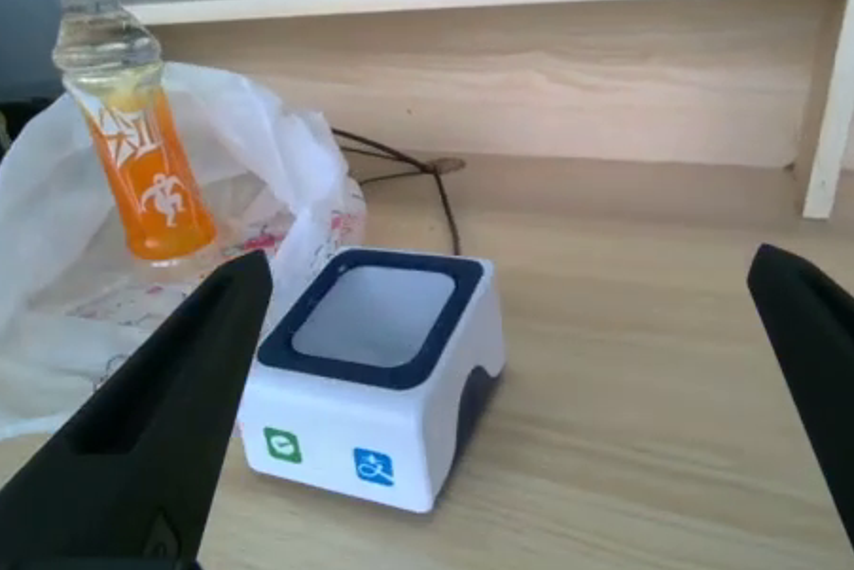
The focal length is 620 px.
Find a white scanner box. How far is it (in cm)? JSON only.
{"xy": [381, 356], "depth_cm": 26.7}
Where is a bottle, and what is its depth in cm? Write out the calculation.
Location: (106, 50)
Edge pixels: (86, 121), (161, 90)
Size in pixels = sqrt((161 - 86)^2 + (121 - 90)^2) = 81 px
Real size: about 5.3 cm
Depth = focal length * real size / size in pixels = 620 * 5.3 / 81 = 40.6 cm
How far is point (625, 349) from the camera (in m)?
0.354
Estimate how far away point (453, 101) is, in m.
0.632
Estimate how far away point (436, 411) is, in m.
0.251
